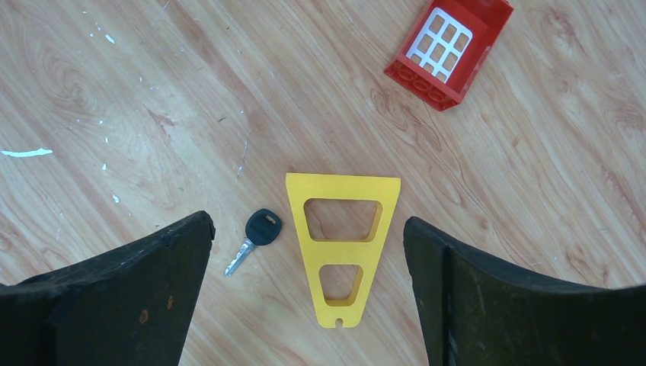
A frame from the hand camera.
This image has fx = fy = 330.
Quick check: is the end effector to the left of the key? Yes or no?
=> no
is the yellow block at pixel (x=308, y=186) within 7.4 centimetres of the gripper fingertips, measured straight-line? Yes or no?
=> no
